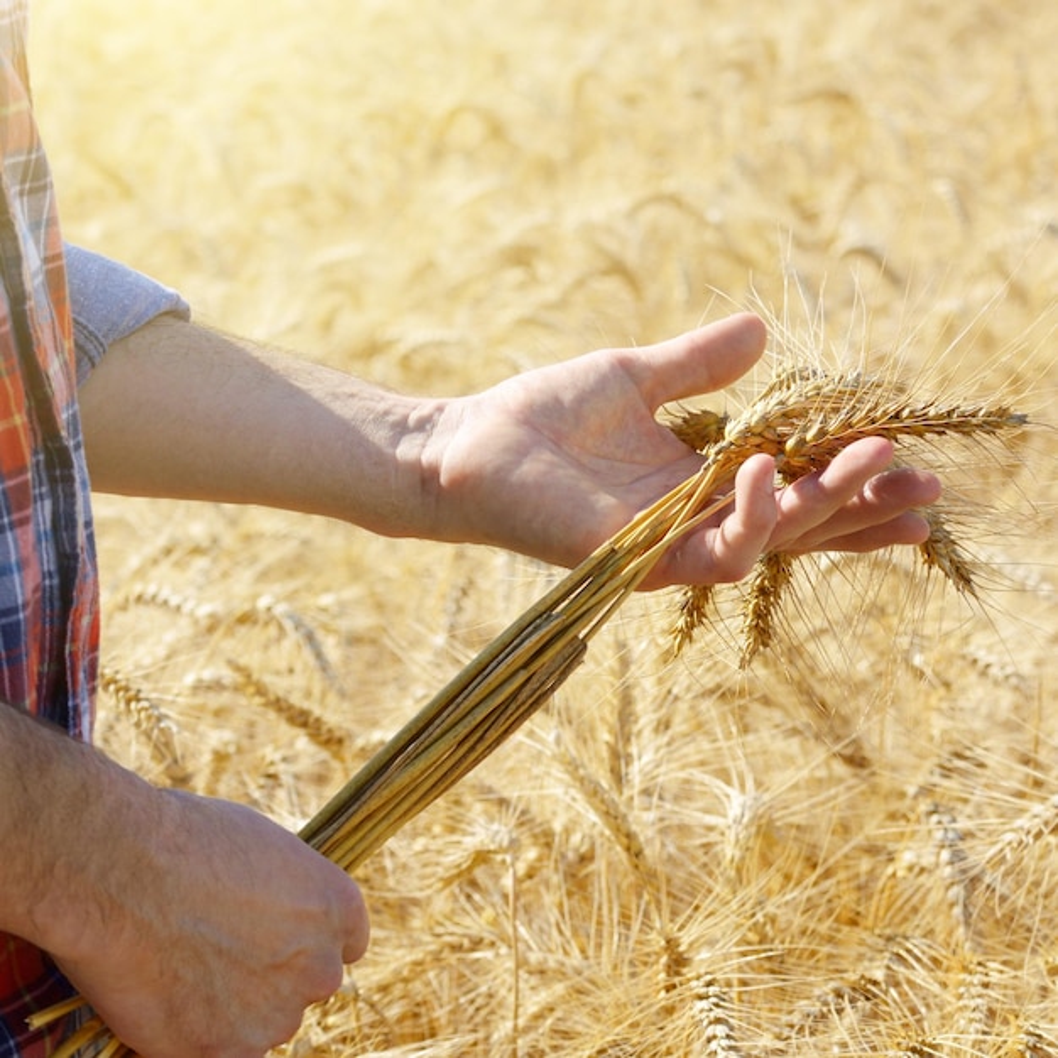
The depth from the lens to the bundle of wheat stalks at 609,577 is 664 mm.
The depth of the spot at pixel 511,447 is 749 mm.
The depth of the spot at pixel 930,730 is 922 mm.
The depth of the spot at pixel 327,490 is 767 mm.
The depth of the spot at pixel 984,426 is 682 mm.
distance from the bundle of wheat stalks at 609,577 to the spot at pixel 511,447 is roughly 104 mm
